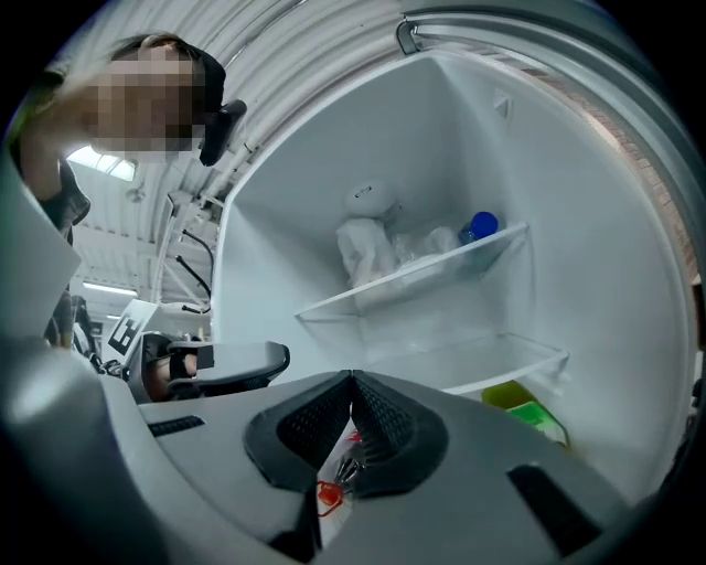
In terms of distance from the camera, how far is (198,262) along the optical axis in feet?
3.283

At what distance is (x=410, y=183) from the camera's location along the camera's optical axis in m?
0.327

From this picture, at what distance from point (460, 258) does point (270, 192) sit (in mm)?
385

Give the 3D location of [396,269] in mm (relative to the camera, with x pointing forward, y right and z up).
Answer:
(311, 83, 29)

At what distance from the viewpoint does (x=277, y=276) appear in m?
0.335

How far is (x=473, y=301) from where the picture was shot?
1.316 ft

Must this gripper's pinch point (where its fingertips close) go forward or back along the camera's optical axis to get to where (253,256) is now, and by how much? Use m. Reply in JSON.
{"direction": "forward", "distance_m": 0.191}

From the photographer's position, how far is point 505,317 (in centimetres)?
31.6

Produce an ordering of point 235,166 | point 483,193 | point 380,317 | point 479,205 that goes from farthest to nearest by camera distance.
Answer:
point 235,166 → point 380,317 → point 479,205 → point 483,193

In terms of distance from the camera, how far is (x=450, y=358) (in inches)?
16.04

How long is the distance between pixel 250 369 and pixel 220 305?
16.7 centimetres

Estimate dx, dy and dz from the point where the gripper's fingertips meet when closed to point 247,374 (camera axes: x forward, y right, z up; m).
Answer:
(0.007, -0.079, -0.020)

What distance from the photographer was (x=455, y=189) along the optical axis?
0.318m

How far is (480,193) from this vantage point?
230 mm

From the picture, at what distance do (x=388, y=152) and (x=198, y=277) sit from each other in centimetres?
161.0

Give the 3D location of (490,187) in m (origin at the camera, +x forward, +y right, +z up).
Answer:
(0.192, 0.212, 0.152)

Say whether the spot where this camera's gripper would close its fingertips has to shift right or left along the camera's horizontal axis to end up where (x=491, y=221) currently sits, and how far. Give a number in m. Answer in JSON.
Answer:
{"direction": "right", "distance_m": 0.226}

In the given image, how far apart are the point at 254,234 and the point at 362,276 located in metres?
0.254

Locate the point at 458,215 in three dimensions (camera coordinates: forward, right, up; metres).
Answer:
(0.377, 0.276, 0.183)

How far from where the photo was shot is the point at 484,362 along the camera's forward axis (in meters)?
0.357

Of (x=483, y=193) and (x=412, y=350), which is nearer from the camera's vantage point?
(x=483, y=193)

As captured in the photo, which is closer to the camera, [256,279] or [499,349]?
[256,279]

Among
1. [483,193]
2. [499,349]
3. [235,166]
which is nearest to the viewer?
[483,193]

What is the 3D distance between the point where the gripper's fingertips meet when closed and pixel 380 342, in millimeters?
440

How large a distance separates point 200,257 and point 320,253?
3.736 feet

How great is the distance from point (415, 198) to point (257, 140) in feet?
5.229
